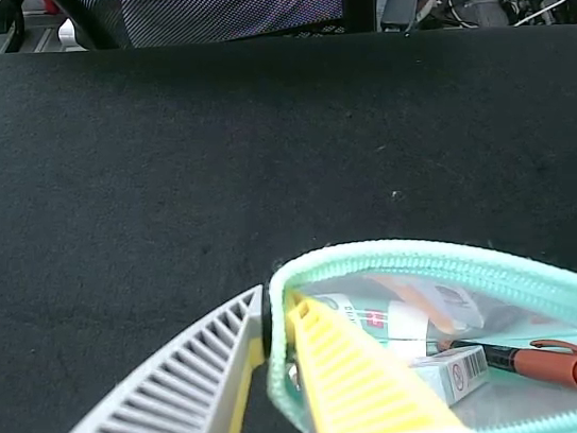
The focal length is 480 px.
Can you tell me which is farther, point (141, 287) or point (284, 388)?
point (141, 287)

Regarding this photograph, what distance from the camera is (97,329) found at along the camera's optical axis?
340 millimetres

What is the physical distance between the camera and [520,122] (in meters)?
0.379

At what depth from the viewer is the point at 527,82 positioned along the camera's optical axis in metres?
0.395

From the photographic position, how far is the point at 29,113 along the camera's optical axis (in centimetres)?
44.5

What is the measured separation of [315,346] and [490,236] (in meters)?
0.260

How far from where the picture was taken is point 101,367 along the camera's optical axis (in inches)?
12.86

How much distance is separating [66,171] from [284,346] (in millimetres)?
348

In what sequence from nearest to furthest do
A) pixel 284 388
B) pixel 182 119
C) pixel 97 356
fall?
1. pixel 284 388
2. pixel 97 356
3. pixel 182 119

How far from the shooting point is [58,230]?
384mm

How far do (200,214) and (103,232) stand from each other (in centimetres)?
7.6

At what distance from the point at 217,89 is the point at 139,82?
75 mm

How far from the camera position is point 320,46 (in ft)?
1.449

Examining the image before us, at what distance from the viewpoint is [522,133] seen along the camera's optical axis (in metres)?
0.374

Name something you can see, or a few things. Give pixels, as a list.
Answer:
- red-brown pen (541, 363)
- small white box (451, 374)

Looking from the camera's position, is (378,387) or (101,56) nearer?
(378,387)

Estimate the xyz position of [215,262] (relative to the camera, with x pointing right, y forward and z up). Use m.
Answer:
(-0.054, 0.355, -0.034)

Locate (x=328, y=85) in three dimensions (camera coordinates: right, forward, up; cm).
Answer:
(3.5, 41.9, 11.3)
